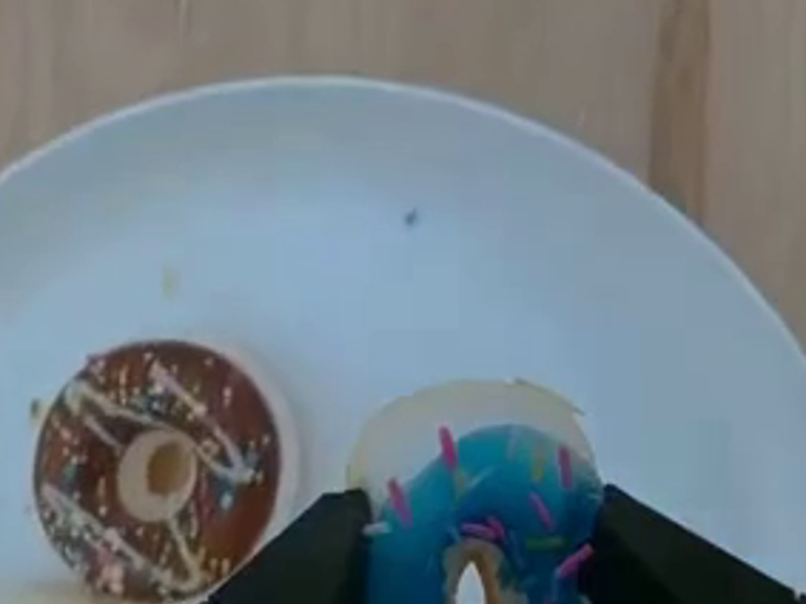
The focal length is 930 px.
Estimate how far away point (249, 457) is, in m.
0.158
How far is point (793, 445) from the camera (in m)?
0.150
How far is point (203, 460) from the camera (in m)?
0.158
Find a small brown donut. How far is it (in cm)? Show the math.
Location: (160, 457)
Edge pixels: (160, 343), (160, 602)
Size in pixels = 602 - 343 = 259 px
True size ~ 4.5 cm
Depth = focal length * true size / size in pixels = 930 * 4.5 / 259 = 16.2 cm
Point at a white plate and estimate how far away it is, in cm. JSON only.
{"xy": [346, 226], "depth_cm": 17.5}
